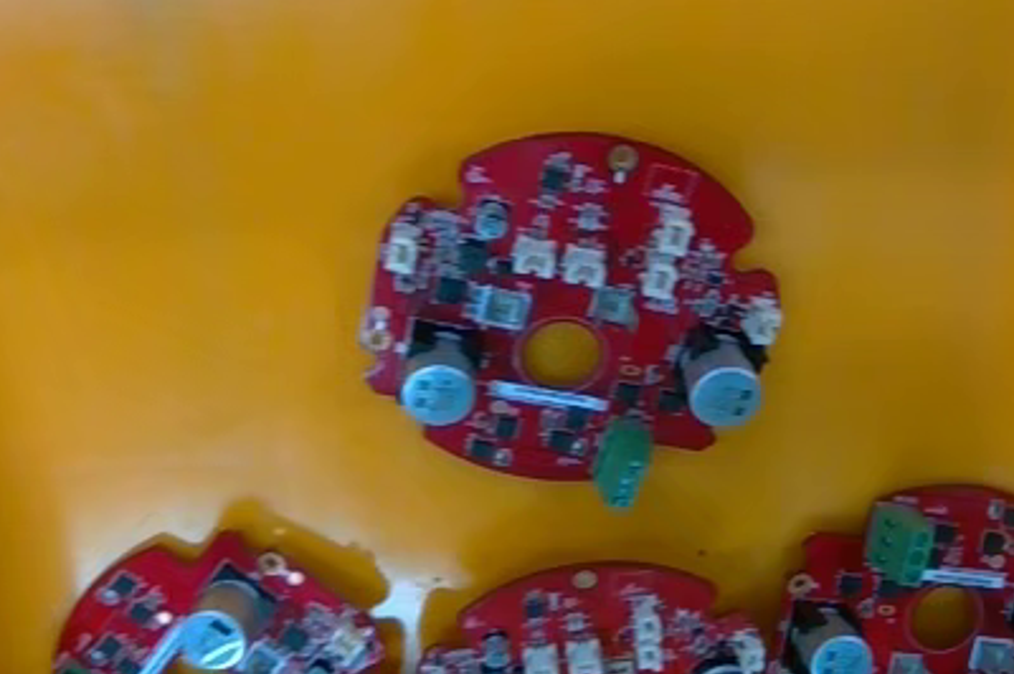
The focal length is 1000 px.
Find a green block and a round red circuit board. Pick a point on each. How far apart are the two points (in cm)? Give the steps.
Green block: pixel (893, 543), depth ≈ 24.9 cm
Round red circuit board: pixel (310, 662), depth ≈ 25.2 cm
Difference in the image plane ≈ 15.0 cm
Depth difference = 25.2 - 24.9 = 0.3 cm
Total distance = sqrt(difference in the image plane^2 + depth difference^2) = sqrt(15.0^2 + 0.3^2) = 15.0 cm
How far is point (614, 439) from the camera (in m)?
0.23
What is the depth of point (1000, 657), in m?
0.27
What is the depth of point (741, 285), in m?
0.22
